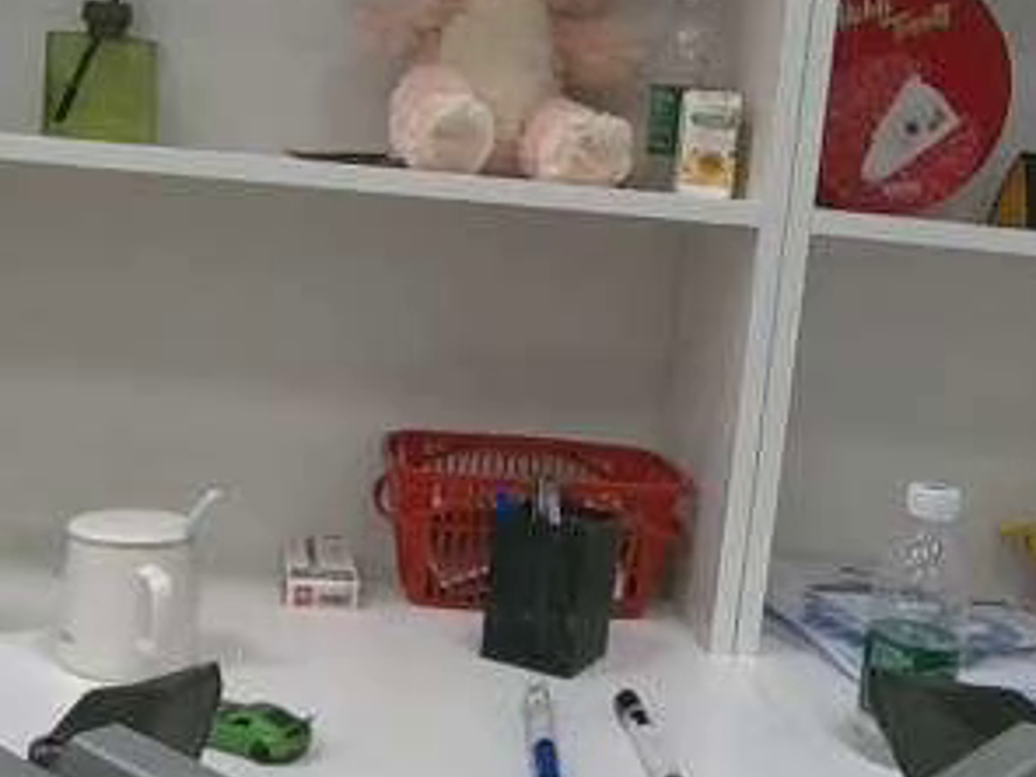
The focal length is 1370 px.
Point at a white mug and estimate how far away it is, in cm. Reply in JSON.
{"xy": [127, 586], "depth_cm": 84.1}
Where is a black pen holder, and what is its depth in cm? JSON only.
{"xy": [547, 614], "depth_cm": 93.5}
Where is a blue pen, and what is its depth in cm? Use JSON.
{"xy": [540, 691], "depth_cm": 89.7}
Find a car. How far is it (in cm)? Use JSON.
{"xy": [260, 733], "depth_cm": 75.7}
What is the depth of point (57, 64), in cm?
108.6
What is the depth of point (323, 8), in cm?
113.6
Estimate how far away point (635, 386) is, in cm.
121.2
